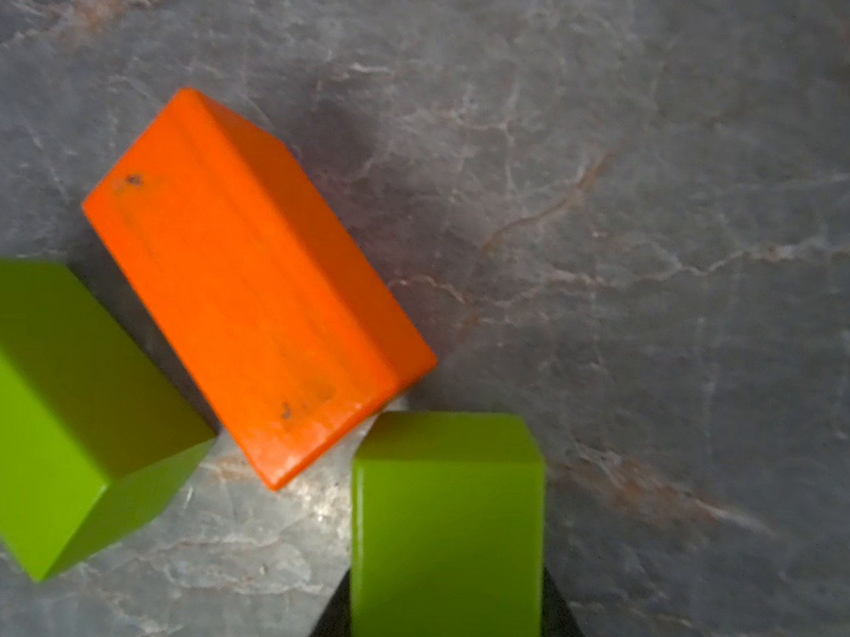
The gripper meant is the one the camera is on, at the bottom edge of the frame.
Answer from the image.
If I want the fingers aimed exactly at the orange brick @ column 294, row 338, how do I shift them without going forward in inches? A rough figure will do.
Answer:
Left by 1in, up by 2in.
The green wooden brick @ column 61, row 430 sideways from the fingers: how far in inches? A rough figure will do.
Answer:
Left by 3in.
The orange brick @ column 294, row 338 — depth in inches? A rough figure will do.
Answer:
~3in.
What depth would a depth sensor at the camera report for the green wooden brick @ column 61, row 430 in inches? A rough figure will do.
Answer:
~3in.
